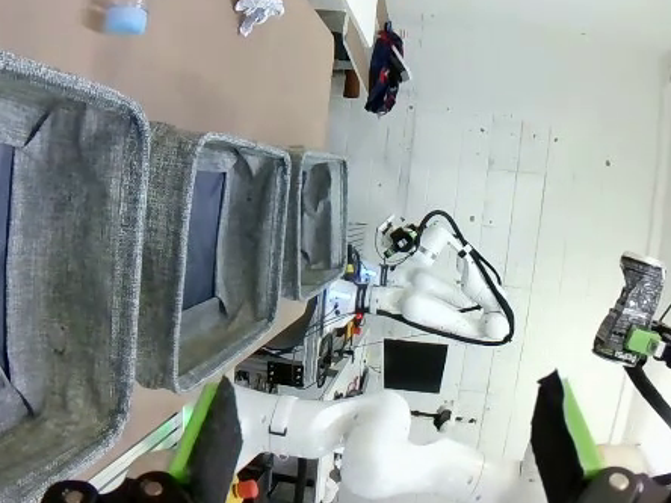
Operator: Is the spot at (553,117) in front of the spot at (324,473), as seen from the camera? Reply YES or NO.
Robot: NO.
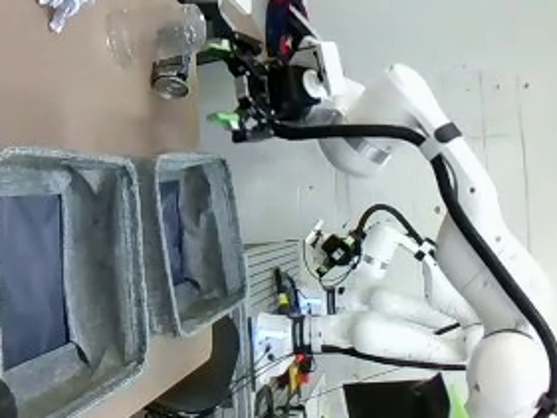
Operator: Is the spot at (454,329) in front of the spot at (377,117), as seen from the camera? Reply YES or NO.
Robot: NO.
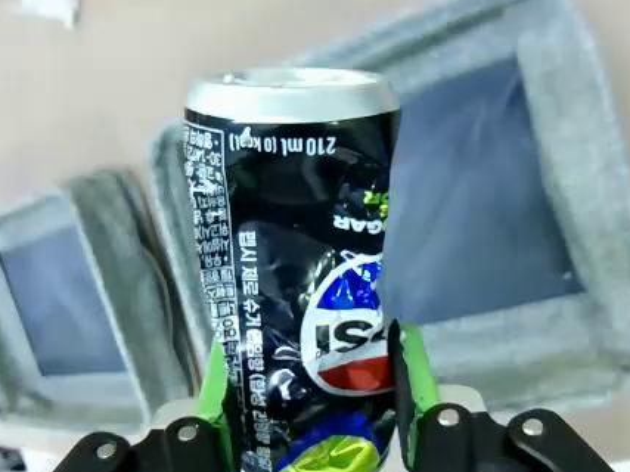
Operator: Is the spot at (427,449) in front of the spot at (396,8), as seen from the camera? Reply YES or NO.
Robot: YES.
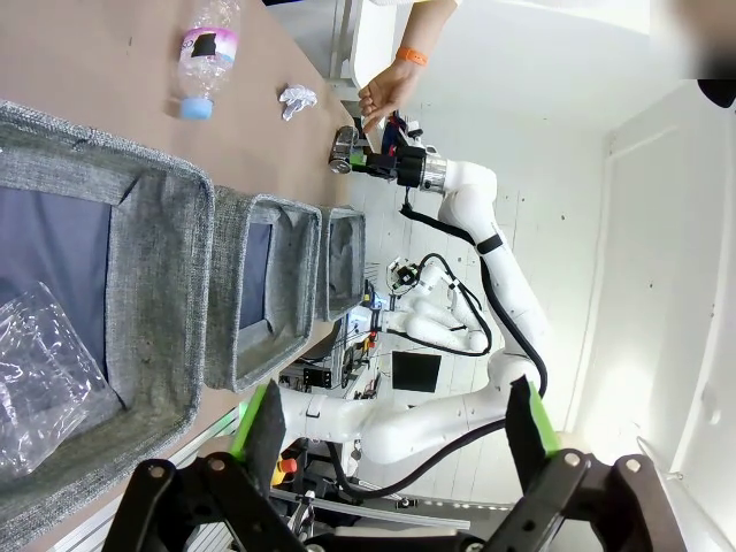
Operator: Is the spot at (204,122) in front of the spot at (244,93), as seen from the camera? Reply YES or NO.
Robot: YES.
